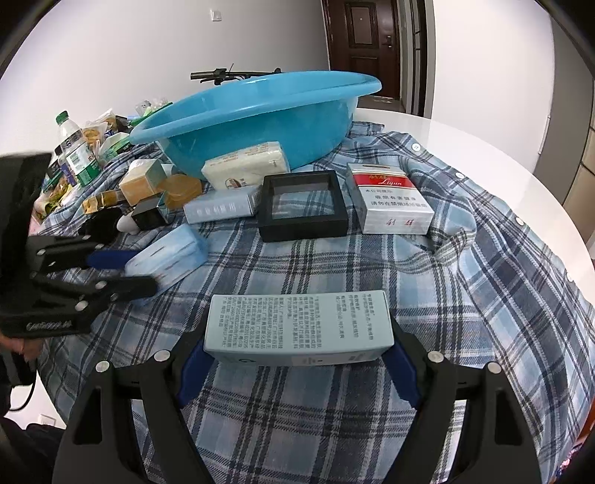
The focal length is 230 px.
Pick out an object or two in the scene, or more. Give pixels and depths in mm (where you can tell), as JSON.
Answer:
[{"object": "cigarette carton", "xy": [386, 203], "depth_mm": 154}, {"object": "tissue pack", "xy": [245, 165], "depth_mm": 188}, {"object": "plaid cloth", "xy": [409, 282], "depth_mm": 127}, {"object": "black frame box", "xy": [303, 207], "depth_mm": 202}, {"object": "pale blue box", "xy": [222, 207], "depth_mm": 190}, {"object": "large blue basin", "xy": [257, 115]}]

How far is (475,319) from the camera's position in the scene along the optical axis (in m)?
0.100

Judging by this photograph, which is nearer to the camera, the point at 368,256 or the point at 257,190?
the point at 368,256

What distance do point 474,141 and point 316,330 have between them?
1.560ft

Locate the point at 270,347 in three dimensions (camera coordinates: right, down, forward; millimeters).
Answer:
(-10, 38, 82)

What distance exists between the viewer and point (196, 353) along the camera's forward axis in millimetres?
76

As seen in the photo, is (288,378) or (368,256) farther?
(368,256)

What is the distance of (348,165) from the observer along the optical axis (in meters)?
0.206

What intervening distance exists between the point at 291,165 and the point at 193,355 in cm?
20.9

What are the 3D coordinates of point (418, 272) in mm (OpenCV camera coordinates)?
(80, 15, 134)

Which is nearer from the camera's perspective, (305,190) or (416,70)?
(305,190)

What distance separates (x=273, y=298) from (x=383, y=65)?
4276 millimetres

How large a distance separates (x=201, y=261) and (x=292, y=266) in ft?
0.246

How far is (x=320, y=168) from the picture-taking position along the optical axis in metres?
0.246

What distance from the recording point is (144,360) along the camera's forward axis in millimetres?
126

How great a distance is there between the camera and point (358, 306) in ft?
0.301

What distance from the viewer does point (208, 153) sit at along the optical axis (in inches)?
7.55

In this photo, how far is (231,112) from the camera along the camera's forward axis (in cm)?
14.0
